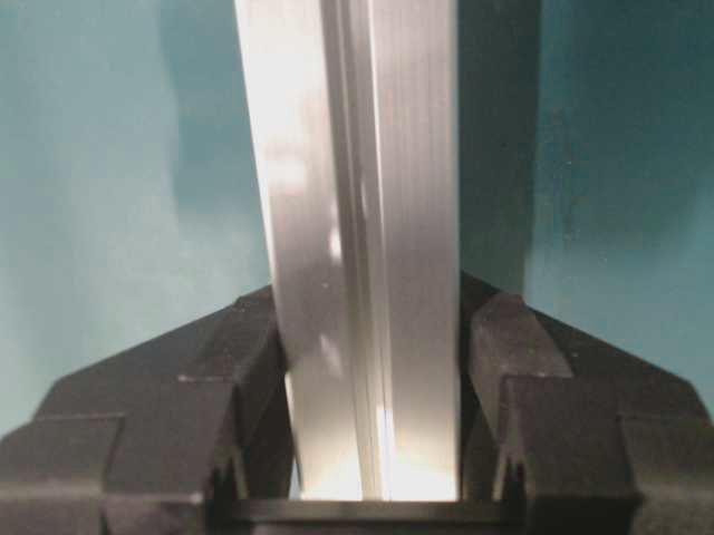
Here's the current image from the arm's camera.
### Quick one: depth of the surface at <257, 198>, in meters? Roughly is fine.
0.16 meters

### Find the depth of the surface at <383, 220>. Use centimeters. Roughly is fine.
11 centimeters

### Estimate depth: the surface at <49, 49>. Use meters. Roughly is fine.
0.15 meters

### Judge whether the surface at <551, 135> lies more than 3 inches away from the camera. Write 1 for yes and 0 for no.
1

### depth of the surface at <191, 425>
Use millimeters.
82 millimeters

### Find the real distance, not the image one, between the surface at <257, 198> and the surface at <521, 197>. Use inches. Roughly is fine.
2 inches

